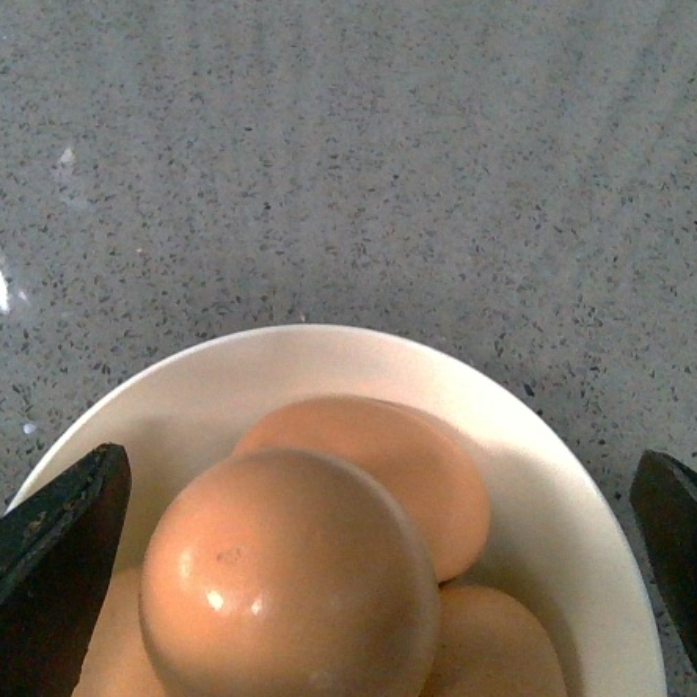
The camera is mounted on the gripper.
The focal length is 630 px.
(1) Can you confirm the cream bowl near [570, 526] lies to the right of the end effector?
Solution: Yes.
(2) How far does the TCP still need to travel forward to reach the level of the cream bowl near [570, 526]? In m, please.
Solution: 0.008 m.
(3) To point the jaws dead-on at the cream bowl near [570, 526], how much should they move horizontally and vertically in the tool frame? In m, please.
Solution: Right: 0.040 m, down: 0.022 m.
